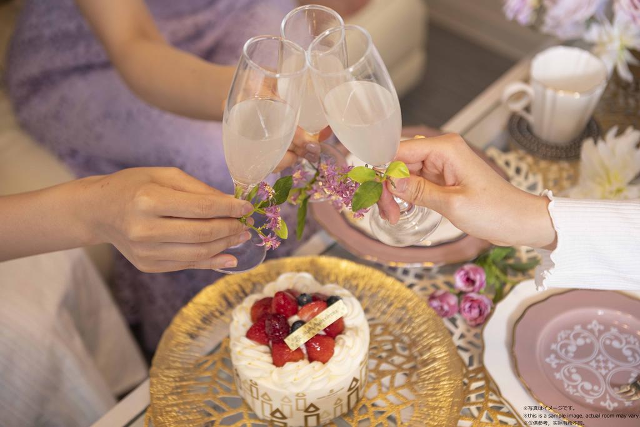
What's the camera's distance to the clear wine glass at pixel 260,122? Answer: 76.2 cm
From where this photo was taken, how far away is the pink ceramic plate at pixel 397,254? Answer: 94.3 cm
So how much further back is the spot at pixel 189,14 than the white mug at pixel 559,92, then? Answer: 37.5 cm
Who's closer to the camera, the woven coaster at pixel 549,147 or the spot at pixel 111,150? Answer: The woven coaster at pixel 549,147
